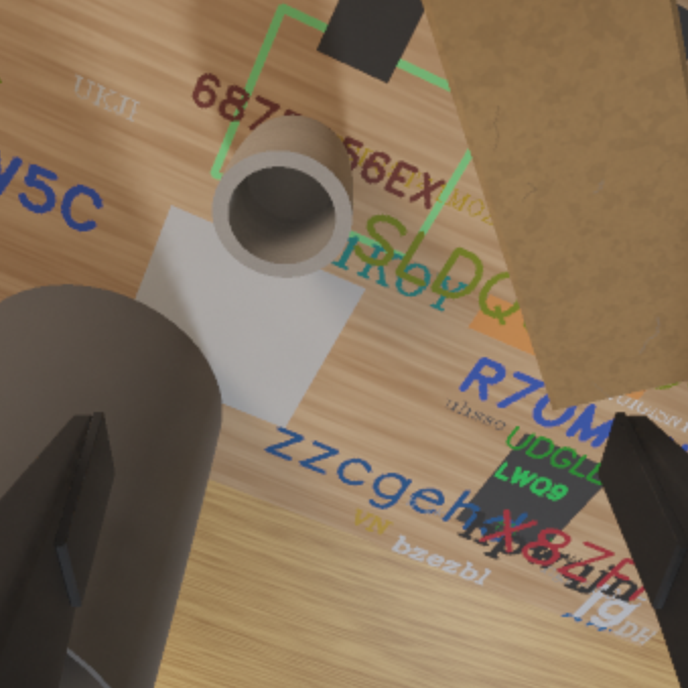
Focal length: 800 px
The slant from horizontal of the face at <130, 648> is 90°.
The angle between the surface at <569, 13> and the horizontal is 0°.
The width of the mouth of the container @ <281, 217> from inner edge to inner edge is 2.7 centimeters.
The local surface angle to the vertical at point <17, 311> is 1°.
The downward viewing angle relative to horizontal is 54°.
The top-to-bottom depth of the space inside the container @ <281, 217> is 2.4 centimeters.
